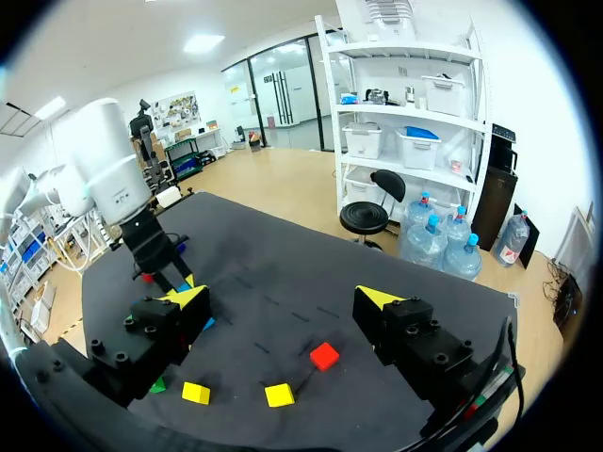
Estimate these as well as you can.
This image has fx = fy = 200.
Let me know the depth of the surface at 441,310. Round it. 10 inches
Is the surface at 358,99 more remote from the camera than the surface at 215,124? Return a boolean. false
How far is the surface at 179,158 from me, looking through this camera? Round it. 139 inches
